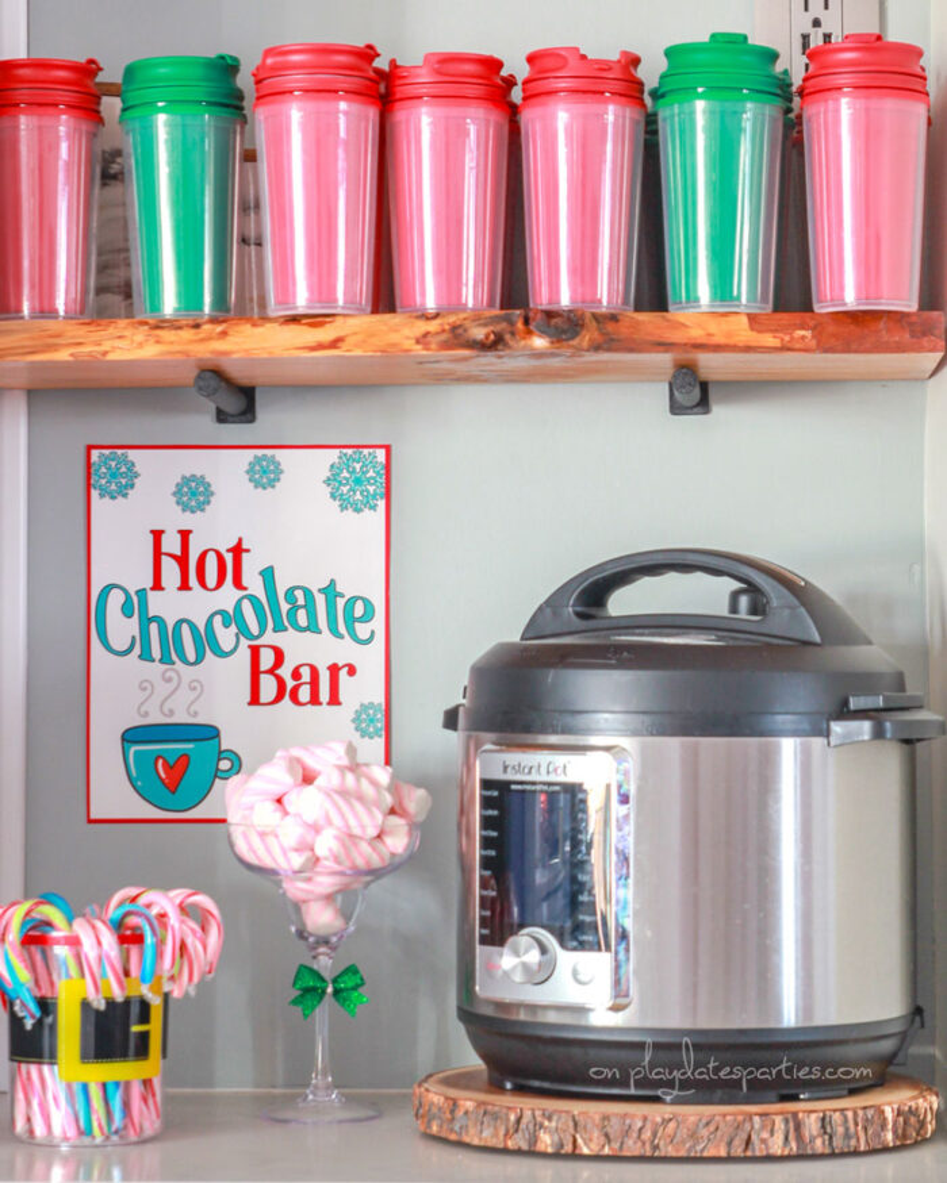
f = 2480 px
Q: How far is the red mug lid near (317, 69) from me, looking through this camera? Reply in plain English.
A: By my estimate, the red mug lid near (317, 69) is 1.59 meters from the camera.
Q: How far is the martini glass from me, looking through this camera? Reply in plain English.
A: By my estimate, the martini glass is 1.62 meters from the camera.
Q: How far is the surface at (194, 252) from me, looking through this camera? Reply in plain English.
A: By my estimate, the surface at (194, 252) is 1.61 meters from the camera.
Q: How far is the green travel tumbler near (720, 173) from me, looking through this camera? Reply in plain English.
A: By my estimate, the green travel tumbler near (720, 173) is 1.58 meters from the camera.
